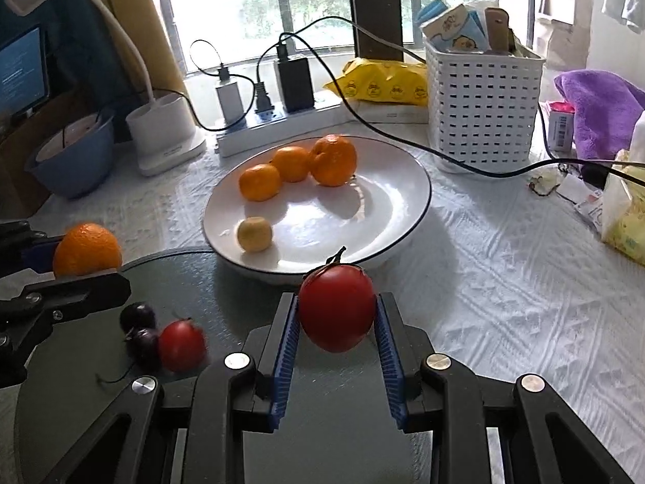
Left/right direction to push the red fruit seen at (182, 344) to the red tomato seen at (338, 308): right.
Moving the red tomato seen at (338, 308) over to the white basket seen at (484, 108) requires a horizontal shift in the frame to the right.
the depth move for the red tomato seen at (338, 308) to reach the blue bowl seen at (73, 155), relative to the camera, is farther
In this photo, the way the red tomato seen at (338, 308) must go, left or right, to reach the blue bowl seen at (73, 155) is left.
